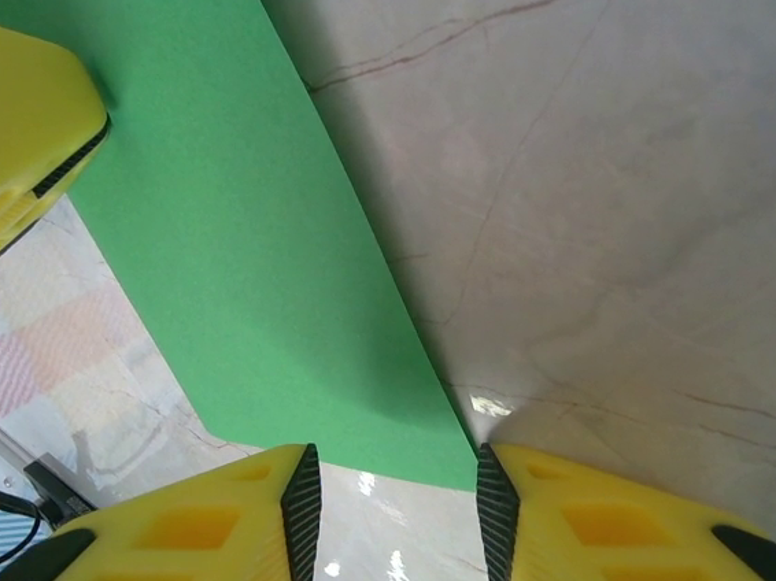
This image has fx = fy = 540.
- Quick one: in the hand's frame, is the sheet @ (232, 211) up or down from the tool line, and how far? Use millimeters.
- The gripper should go 37 mm up.
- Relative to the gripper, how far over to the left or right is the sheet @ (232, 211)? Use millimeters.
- It's 32 mm to the left.
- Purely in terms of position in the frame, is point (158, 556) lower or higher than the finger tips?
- Point (158, 556) is lower in the frame.
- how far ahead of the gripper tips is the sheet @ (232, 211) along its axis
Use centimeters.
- Close to 2.9 cm.
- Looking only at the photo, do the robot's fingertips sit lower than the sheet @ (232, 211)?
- Yes.
